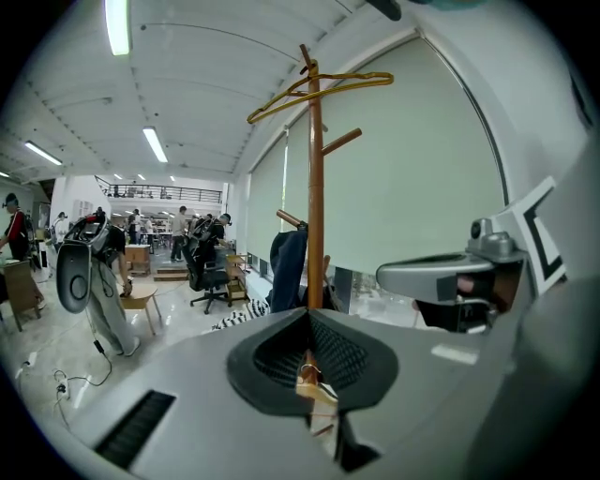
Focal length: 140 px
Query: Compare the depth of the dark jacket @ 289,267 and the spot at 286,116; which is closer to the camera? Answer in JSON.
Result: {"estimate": "dark jacket @ 289,267"}
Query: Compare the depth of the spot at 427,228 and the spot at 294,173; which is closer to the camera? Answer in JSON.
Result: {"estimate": "spot at 427,228"}
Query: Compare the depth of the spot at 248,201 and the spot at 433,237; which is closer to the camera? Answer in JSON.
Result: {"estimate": "spot at 433,237"}
